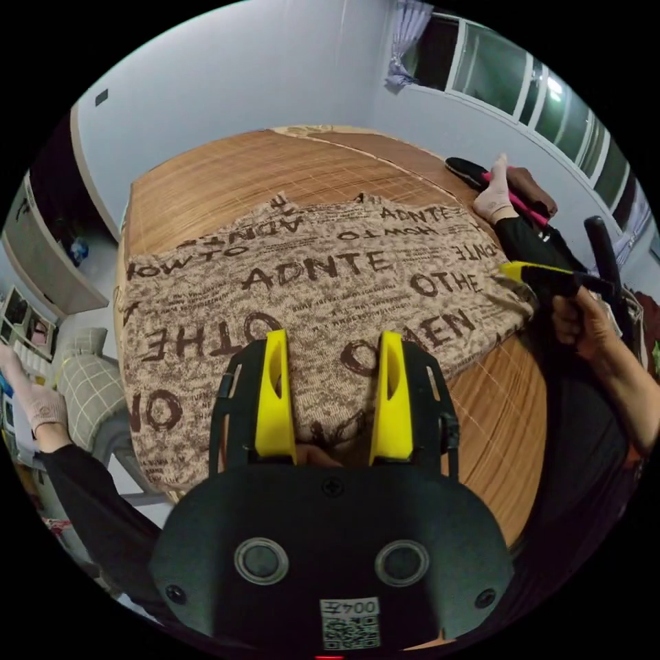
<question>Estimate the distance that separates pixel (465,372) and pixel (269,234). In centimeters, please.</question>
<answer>37.8 cm.</answer>
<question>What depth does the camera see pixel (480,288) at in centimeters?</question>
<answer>27.4 cm.</answer>
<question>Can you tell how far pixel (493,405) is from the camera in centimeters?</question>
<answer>21.2 cm.</answer>
